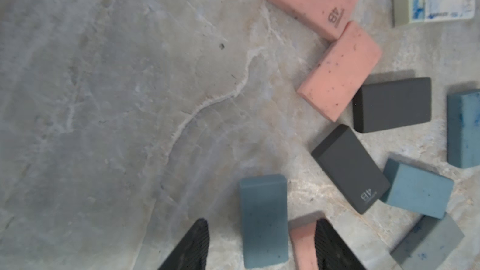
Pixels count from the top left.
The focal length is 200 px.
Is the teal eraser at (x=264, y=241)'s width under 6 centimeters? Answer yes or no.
yes

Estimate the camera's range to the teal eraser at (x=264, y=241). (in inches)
4.3 inches

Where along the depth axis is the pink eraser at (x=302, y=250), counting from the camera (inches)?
4.4 inches

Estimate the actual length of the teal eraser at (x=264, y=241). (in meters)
0.046 meters

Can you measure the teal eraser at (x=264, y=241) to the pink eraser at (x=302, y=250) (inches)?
0.9 inches

